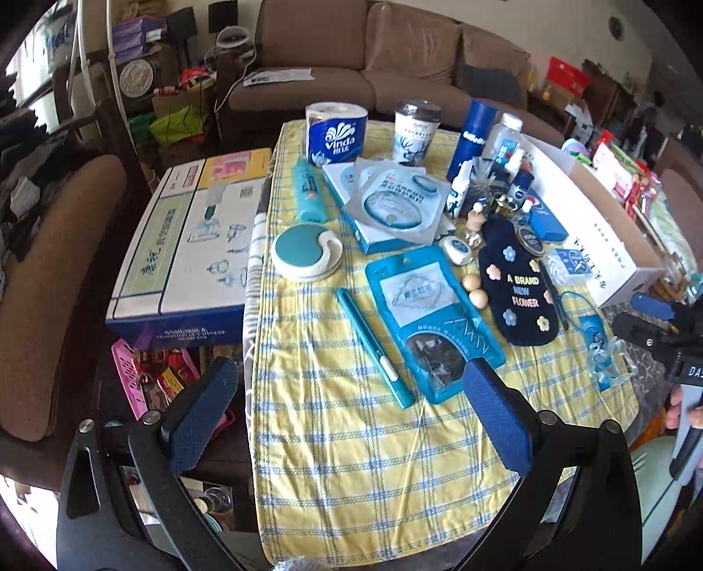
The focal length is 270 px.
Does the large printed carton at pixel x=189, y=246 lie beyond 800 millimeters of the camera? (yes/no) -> no
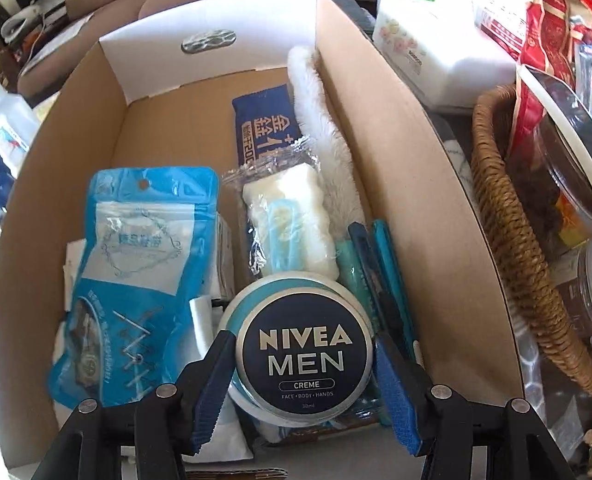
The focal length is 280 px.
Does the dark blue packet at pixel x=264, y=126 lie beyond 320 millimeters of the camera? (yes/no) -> no
